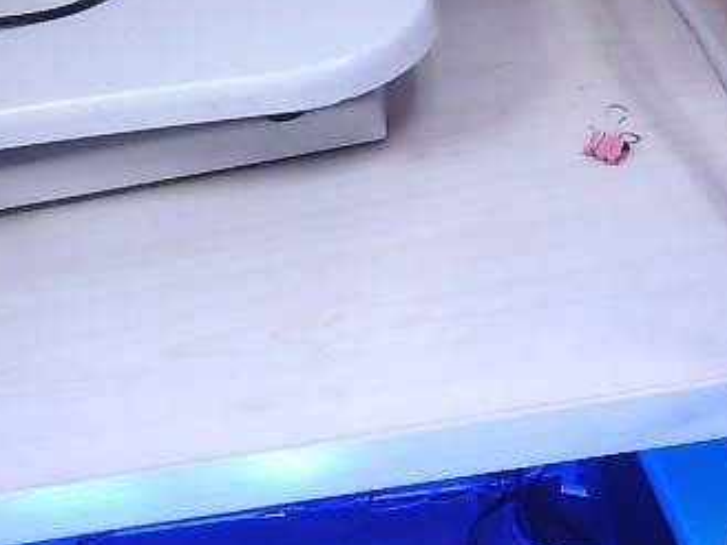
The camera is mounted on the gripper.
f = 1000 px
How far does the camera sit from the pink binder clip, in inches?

15.2

